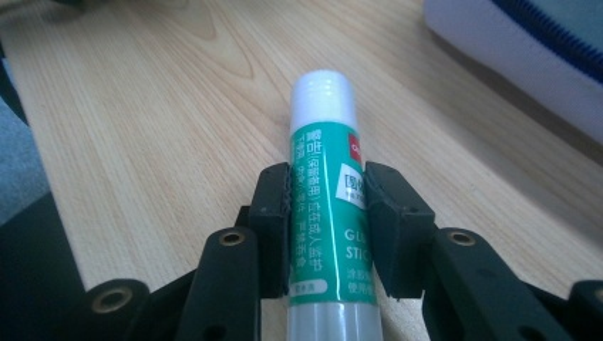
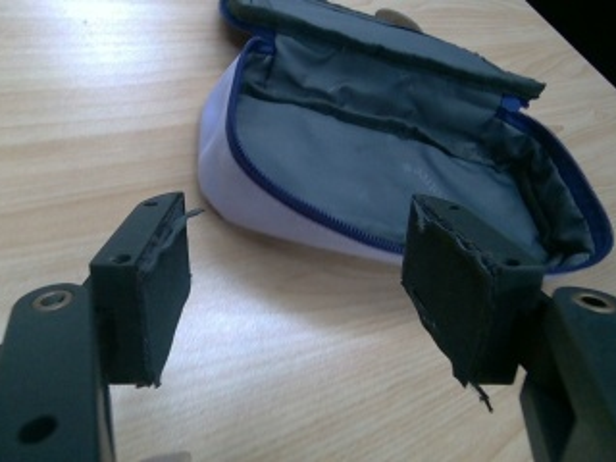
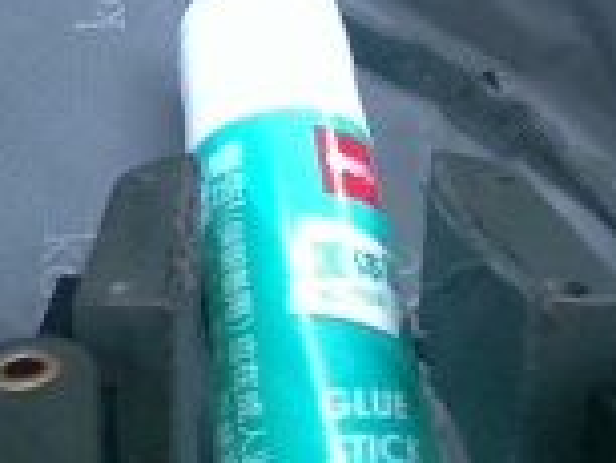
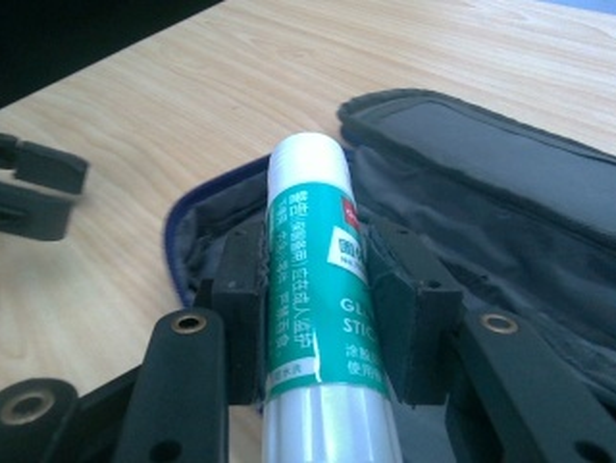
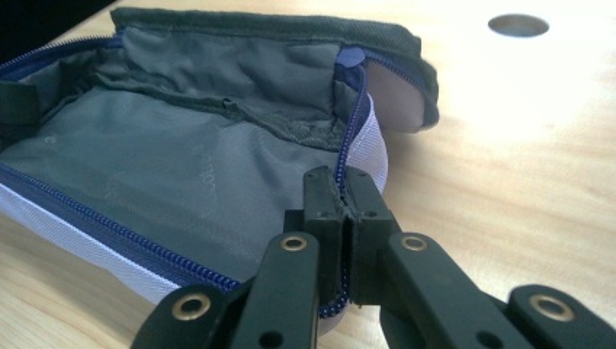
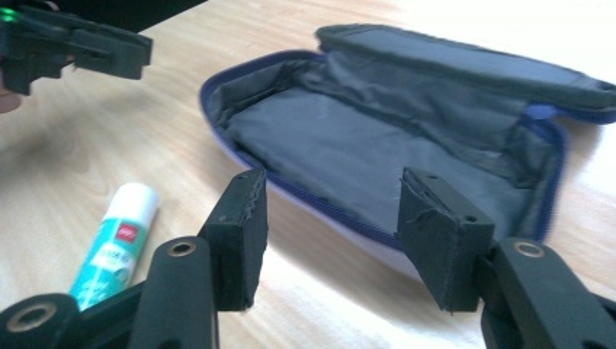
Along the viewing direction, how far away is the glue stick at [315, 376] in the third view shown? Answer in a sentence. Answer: Seen from the camera, the glue stick at [315, 376] in the third view shown lies at a depth of 83 millimeters.
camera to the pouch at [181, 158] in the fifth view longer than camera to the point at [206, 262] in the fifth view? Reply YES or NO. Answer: YES
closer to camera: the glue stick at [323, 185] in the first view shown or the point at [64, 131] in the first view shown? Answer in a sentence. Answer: Between the point at [64, 131] in the first view shown and the glue stick at [323, 185] in the first view shown, the nearer to the camera turns out to be the glue stick at [323, 185] in the first view shown.
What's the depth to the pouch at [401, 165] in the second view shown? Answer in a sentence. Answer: Looking through the camera, the pouch at [401, 165] in the second view shown is about 258 millimeters away.
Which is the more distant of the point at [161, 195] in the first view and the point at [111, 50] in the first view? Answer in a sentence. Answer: Between the point at [161, 195] in the first view and the point at [111, 50] in the first view, the one lying at greater depth is the point at [111, 50] in the first view.
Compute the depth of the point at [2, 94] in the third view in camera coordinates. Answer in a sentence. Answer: In camera coordinates, the point at [2, 94] in the third view has a depth of 139 millimeters.
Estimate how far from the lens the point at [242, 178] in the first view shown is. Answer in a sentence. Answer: The range from the camera to the point at [242, 178] in the first view shown is 124 millimeters.
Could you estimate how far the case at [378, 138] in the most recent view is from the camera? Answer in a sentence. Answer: The camera is separated from the case at [378, 138] in the most recent view by 222 millimeters.
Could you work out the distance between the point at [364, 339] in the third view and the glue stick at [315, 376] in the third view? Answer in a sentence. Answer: Measured in 3D, the distance from the point at [364, 339] in the third view to the glue stick at [315, 376] in the third view is 6 millimeters.
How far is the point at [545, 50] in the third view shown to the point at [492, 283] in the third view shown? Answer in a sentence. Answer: The Euclidean distance from the point at [545, 50] in the third view shown to the point at [492, 283] in the third view shown measures 78 millimeters.
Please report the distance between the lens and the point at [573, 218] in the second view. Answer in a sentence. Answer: The scene depth at the point at [573, 218] in the second view is 248 millimeters.
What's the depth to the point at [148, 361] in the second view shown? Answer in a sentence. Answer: Looking through the camera, the point at [148, 361] in the second view shown is about 78 millimeters away.
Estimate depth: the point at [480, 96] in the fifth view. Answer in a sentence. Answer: Seen from the camera, the point at [480, 96] in the fifth view lies at a depth of 242 millimeters.
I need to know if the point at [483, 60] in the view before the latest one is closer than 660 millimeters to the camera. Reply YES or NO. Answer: YES
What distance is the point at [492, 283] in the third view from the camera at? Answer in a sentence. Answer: Along the camera's viewing axis, the point at [492, 283] in the third view is 77 millimeters out.
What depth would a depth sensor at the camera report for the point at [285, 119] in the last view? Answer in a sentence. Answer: Seen from the camera, the point at [285, 119] in the last view lies at a depth of 245 millimeters.
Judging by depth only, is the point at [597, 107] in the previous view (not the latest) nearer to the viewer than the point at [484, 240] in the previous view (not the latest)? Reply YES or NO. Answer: NO
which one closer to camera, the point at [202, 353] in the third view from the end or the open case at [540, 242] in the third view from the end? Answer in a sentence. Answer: Looking at the point at [202, 353] in the third view from the end and the open case at [540, 242] in the third view from the end, what sits nearer the lens is the point at [202, 353] in the third view from the end.
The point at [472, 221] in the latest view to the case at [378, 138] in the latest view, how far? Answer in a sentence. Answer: The segment joining the point at [472, 221] in the latest view and the case at [378, 138] in the latest view has a length of 157 millimeters.
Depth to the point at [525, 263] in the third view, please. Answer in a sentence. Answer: The depth of the point at [525, 263] in the third view is 75 millimeters.
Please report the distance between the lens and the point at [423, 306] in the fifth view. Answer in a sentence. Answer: The estimated depth of the point at [423, 306] in the fifth view from the camera is 53 millimeters.
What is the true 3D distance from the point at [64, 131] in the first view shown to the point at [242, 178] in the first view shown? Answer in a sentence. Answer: Going straight from the point at [64, 131] in the first view shown to the point at [242, 178] in the first view shown covers 91 millimeters.
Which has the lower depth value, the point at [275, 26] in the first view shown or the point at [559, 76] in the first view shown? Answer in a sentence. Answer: For the point at [275, 26] in the first view shown versus the point at [559, 76] in the first view shown, closer to the camera is the point at [559, 76] in the first view shown.
